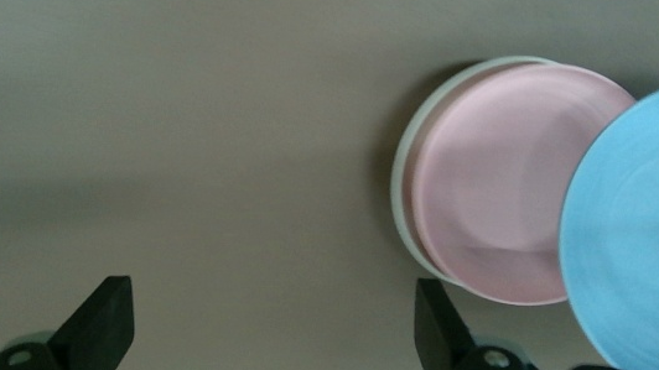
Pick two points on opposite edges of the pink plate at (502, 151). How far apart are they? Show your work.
True size ≈ 17.8 cm
Edge pixels: (470, 289), (547, 66)
Size in the image = √((547 - 470)² + (289 - 66)²) = 236 px
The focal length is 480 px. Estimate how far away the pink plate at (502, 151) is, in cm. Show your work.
Depth = focal length × true size / size in the image = 480 × 17.8 / 236 = 36.2 cm
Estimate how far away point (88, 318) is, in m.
0.12
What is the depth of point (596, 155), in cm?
30.0
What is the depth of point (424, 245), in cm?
36.6
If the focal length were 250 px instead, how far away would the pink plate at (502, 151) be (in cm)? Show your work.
Depth = focal length × true size / size in the image = 250 × 17.8 / 236 = 18.9 cm
